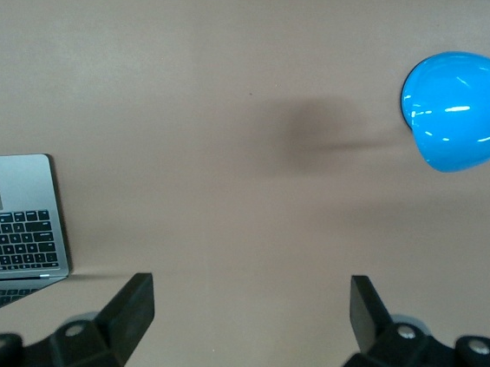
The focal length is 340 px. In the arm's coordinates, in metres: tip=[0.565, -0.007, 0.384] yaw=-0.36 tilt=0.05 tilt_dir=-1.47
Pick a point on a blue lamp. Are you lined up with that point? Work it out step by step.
Blue lamp: pixel (467, 107)
Going straight down, the gripper lands at: (263, 159)
Offset right in the image ≈ 0.183 m
Offset up in the image ≈ 0.083 m
Image right, in the arm's axes = (cos(yaw), sin(yaw)) = (cos(-0.36), sin(-0.36)) = (0.936, -0.352)
Image up, in the arm's axes = (-sin(yaw), cos(yaw)) = (0.352, 0.936)
Move = offset right * image right + offset up * image up = 0.183 * (0.936, -0.352) + 0.083 * (0.352, 0.936) = (0.201, 0.013) m
Target = tip + move = (0.565, -0.007) + (0.201, 0.013) = (0.766, 0.006) m
Distance to move = sqrt(0.201^2 + 0.013^2) = 0.201 m
Lined up (within 0.02 m)? 0.201 >= 0.02, so no
